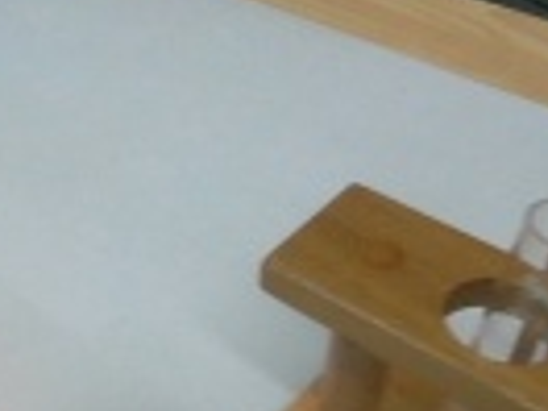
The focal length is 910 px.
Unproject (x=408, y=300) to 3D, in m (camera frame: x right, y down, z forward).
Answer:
(0.026, 0.019, 0.187)

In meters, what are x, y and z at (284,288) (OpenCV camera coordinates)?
(0.001, 0.018, 0.194)

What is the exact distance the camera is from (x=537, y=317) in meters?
0.179

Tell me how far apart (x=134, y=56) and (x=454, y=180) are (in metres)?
0.155

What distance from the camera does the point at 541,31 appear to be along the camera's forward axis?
0.474 meters

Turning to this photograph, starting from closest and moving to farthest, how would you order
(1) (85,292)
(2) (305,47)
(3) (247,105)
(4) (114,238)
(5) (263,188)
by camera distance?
1. (1) (85,292)
2. (4) (114,238)
3. (5) (263,188)
4. (3) (247,105)
5. (2) (305,47)

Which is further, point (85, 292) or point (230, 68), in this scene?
point (230, 68)

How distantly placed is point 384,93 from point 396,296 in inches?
8.54

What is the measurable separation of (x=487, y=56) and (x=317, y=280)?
292mm

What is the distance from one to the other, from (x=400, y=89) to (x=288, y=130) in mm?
55

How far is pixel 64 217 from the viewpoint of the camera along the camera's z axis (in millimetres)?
329

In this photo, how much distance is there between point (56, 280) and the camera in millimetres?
305

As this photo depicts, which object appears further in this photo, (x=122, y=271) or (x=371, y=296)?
(x=122, y=271)

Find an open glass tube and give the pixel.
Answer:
(521, 317)

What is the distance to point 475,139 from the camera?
0.372 m

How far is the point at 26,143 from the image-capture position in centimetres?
36.4

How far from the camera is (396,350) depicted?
0.599ft

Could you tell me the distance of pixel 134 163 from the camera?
0.355 meters
